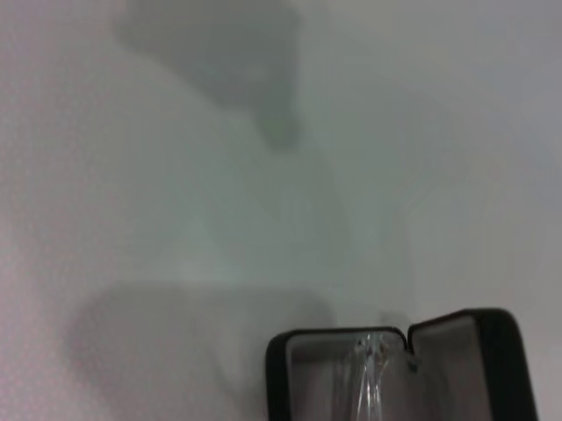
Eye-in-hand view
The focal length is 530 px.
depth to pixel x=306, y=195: 0.258 meters.
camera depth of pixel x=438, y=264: 0.297 meters.
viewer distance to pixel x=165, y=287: 0.206 meters.
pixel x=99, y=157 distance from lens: 0.207 meters.
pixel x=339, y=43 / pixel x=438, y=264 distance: 0.140 meters.
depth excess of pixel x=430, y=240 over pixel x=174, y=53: 0.059 meters.
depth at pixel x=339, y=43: 0.314 meters.
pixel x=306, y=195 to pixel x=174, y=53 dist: 0.089 meters.
